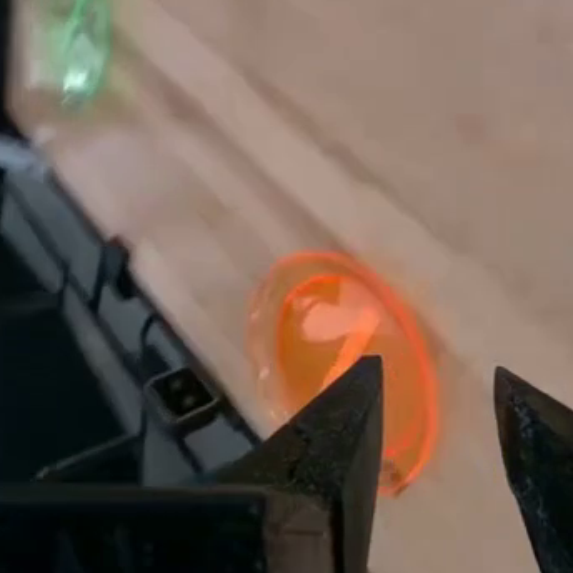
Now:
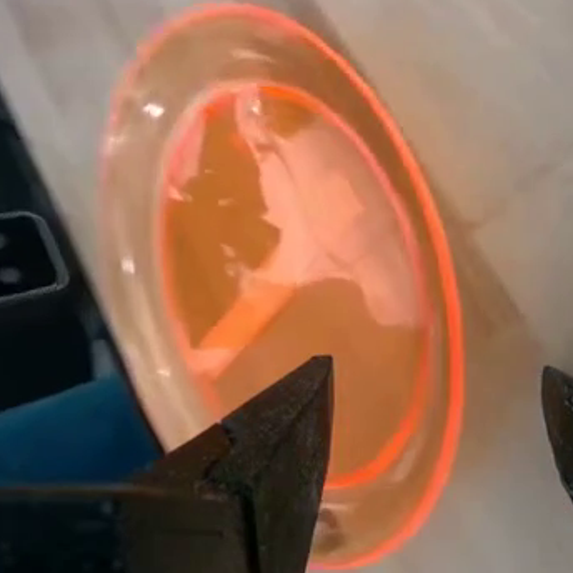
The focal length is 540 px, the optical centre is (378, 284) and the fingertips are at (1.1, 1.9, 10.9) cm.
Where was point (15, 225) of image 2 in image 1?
[183, 373]
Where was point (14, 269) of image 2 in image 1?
[191, 396]
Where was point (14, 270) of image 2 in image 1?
[191, 397]
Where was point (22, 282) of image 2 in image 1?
[196, 403]
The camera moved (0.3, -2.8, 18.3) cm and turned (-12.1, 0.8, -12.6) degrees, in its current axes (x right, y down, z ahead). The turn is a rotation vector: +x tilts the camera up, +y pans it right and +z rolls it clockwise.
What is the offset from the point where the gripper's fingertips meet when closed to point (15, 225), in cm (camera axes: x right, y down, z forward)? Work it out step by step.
Same point in image 1: (183, 373)
Lens distortion: small
Corrected for the turn = (183, 373) rotated by (12.1, -0.8, 12.6) degrees = (173, 214)
Shift in x = 173 - 15 = 158 px
Pixels from centre = 173 - 378 = -205 px
Depth = (focal length * move right - pixels from centre * move ahead) / shift = (540 * 0.3 - (-205) * 18.3) / 158 = (162 - (-3751.5)) / 158 = 3913.5 / 158 = 24.8 cm
Right of the camera: about -16.9 cm
Down from the camera: about -2.7 cm
From the fingertips = (right, down, depth) - fingertips = (-16.9, -2.7, 24.8) - (1.1, 1.9, 10.9) = (-18.0, -4.6, 13.9) cm
Between the fingers? no
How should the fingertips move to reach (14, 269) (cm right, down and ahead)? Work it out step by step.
Same point in image 1: (191, 396)
Lens distortion: small
Corrected for the turn = (191, 396) rotated by (12.1, -0.8, 12.6) degrees = (178, 238)
Shift in x = 178 - 14 = 164 px
Pixels from centre = 178 - 378 = -200 px
Depth = (focal length * move right - pixels from centre * move ahead) / shift = (540 * 0.3 - (-200) * 18.3) / 164 = (162 - (-3660)) / 164 = 3822 / 164 = 23.3 cm
Right of the camera: about -15.9 cm
Down from the camera: about -0.7 cm
From the fingertips = (right, down, depth) - fingertips = (-15.9, -0.7, 23.3) - (1.1, 1.9, 10.9) = (-17.0, -2.6, 12.4) cm
Between the fingers? no
